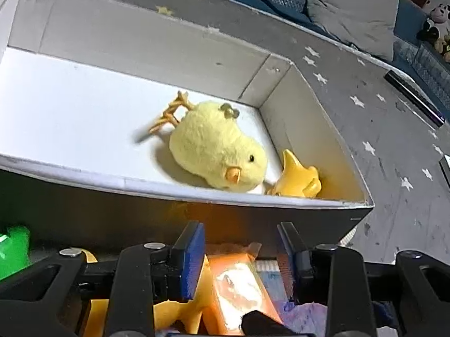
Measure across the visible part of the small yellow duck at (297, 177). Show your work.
Actual size ≈ 3.4 cm
Endpoints: (281, 172), (322, 185)
Size in the image = √((322 - 281)² + (185 - 172)²) = 43 px
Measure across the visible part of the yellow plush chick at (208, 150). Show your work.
Actual size ≈ 5.5 cm
Endpoints: (191, 173), (238, 113)
Size in the image = √((238 - 191)² + (173 - 113)²) = 76 px
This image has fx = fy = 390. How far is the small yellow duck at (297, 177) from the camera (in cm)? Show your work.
Depth = focal length · actual size / size in the image = 390 · 3.4 / 43 = 30.8 cm
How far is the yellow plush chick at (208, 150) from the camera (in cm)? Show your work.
Depth = focal length · actual size / size in the image = 390 · 5.5 / 76 = 28.2 cm
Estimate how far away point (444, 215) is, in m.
0.468
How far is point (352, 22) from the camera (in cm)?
201.7
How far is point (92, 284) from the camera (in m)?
0.088
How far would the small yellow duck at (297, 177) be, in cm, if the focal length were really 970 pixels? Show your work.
Depth = focal length · actual size / size in the image = 970 · 3.4 / 43 = 76.7 cm
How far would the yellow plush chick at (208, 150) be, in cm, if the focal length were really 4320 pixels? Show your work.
Depth = focal length · actual size / size in the image = 4320 · 5.5 / 76 = 312.6 cm
